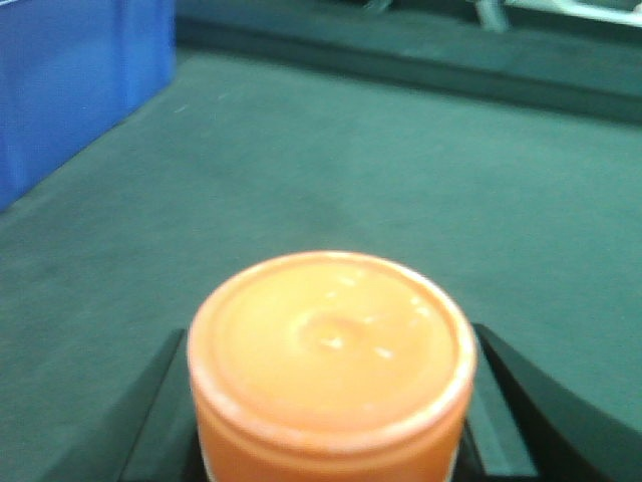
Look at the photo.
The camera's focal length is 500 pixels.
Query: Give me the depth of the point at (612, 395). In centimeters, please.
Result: approx. 33.0 cm
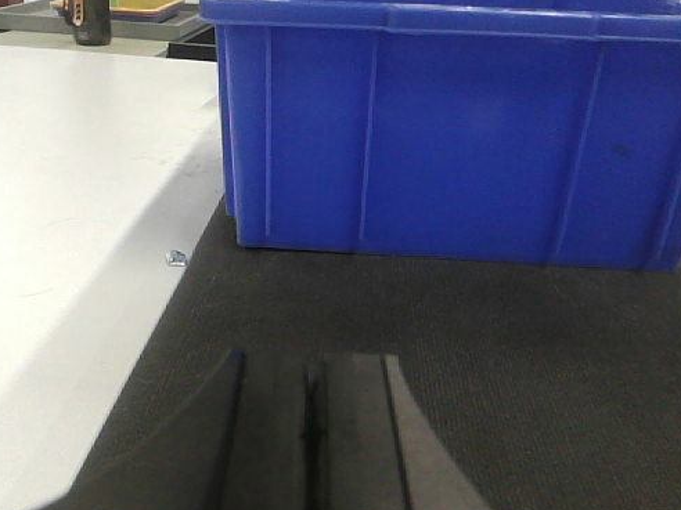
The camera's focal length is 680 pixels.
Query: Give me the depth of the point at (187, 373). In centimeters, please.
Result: approx. 35.8 cm
